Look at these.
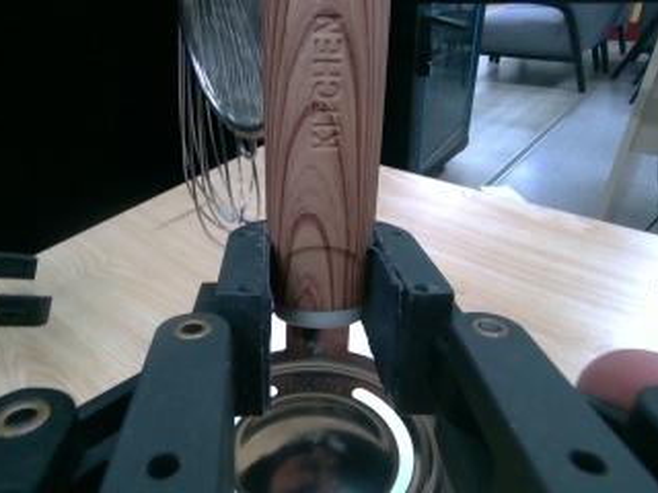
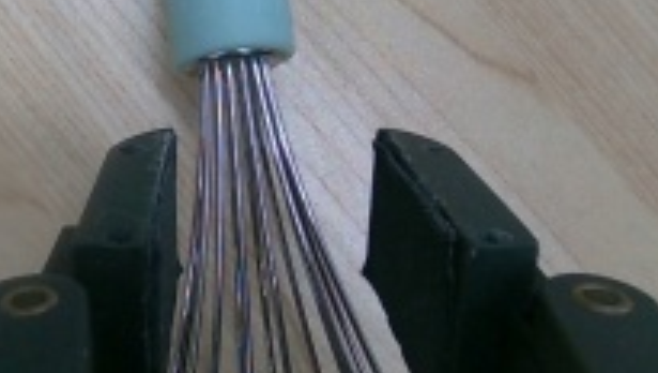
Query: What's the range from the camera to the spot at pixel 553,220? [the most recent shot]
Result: 159 mm
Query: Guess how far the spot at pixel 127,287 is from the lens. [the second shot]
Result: 75 mm
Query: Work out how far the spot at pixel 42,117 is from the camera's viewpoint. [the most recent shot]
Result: 131 mm
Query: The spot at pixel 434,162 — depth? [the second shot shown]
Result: 97 mm
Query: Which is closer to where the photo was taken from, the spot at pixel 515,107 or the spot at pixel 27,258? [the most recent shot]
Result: The spot at pixel 27,258
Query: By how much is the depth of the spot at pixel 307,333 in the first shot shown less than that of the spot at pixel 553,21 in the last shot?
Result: 59 mm
